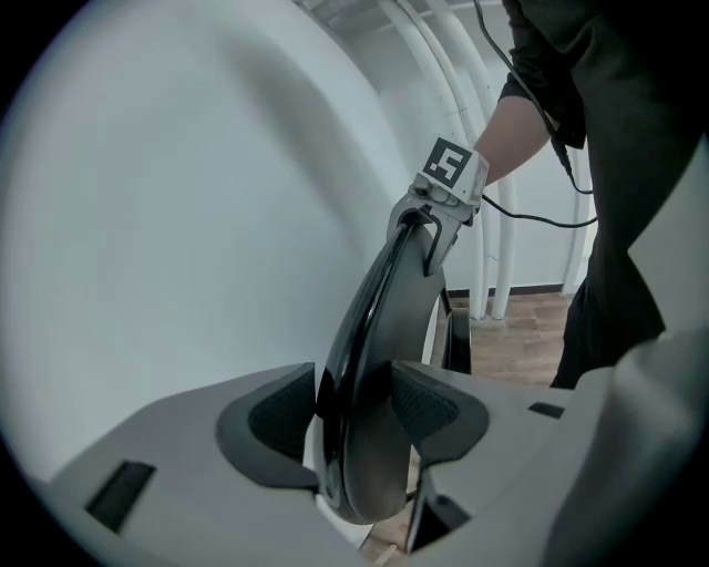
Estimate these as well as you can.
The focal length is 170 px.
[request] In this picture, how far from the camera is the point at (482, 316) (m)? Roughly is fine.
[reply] 1.05 meters.
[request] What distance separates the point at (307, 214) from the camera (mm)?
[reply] 234 millimeters.
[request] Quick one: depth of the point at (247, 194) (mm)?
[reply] 158 millimeters.
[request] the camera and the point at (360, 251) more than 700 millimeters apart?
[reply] No.
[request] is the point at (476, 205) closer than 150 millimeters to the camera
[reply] No.
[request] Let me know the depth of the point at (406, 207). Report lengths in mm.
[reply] 260 millimeters.
